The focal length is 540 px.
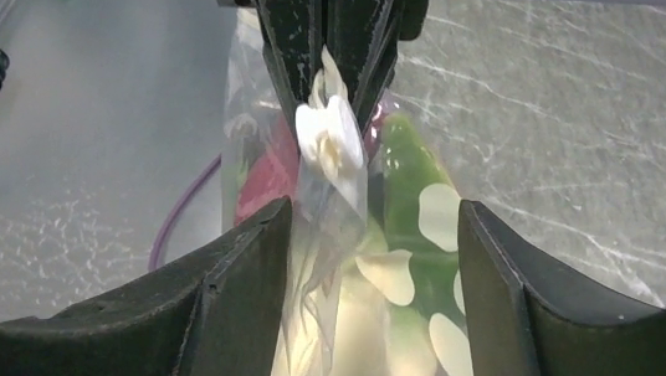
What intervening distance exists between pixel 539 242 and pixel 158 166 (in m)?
0.404

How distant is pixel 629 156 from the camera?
21.67 inches

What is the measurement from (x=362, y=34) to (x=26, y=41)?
704 mm

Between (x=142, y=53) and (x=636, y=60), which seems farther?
(x=142, y=53)

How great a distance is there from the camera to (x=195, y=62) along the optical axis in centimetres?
66.9

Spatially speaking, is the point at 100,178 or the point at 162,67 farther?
the point at 162,67

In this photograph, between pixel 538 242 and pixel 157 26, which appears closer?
pixel 538 242

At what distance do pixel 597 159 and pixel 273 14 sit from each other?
50.5 centimetres

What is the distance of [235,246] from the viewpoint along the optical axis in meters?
0.110

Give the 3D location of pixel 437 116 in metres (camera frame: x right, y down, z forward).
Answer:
(0.120, -0.082, 0.602)

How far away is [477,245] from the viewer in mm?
107

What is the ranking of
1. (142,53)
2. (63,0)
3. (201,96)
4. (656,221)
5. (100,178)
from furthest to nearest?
(63,0) → (142,53) → (201,96) → (100,178) → (656,221)

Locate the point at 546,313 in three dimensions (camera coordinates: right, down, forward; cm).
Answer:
(2.8, 1.6, 6.9)

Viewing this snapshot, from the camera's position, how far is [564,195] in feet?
1.766

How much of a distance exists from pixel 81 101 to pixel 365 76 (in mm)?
589

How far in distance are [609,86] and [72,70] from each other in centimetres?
64.7

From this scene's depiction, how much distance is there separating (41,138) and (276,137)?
0.497m

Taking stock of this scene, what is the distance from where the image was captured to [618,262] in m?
0.499

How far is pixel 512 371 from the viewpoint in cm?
7.6

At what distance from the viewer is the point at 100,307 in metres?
0.083

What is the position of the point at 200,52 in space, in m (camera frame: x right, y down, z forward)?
(-0.162, -0.168, 0.678)

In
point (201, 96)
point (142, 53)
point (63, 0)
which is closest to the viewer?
point (201, 96)

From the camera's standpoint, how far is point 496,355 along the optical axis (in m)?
0.088
